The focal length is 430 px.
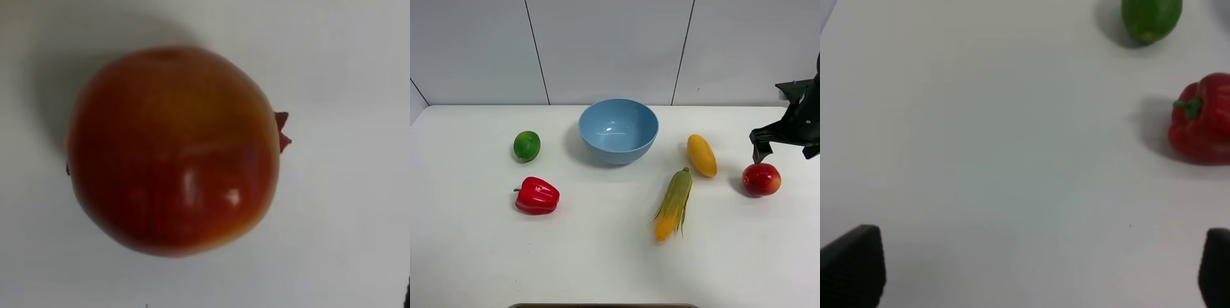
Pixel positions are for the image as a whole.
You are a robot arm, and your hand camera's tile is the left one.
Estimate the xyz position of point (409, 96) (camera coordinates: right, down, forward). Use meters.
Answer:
(0.089, -0.025, 0.193)

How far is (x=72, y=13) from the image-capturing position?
163 millimetres

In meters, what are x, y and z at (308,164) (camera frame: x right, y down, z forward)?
(0.045, 0.005, 0.193)

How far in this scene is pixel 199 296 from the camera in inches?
7.91

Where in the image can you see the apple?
(173, 150)

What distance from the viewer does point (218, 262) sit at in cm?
19.8

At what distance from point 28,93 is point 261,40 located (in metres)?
0.095

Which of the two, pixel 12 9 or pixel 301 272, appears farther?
pixel 301 272

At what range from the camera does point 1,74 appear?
0.165 m

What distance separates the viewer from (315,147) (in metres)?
0.192

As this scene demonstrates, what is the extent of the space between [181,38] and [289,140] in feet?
0.209

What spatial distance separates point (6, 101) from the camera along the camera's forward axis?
0.167 meters

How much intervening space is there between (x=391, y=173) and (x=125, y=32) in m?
0.133

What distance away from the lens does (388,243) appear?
20.9 cm

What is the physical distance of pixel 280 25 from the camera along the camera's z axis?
0.177m

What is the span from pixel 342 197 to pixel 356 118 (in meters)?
0.036
